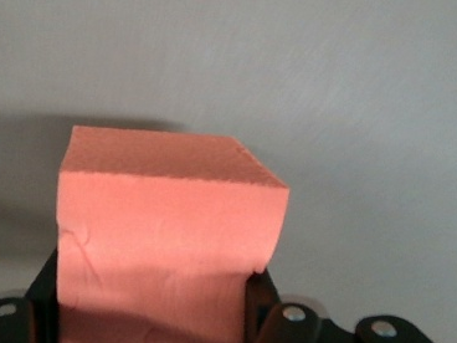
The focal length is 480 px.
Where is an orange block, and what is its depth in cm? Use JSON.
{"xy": [173, 216], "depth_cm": 12.0}
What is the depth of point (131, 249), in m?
0.119
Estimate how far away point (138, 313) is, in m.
0.122
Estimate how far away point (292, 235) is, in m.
0.221
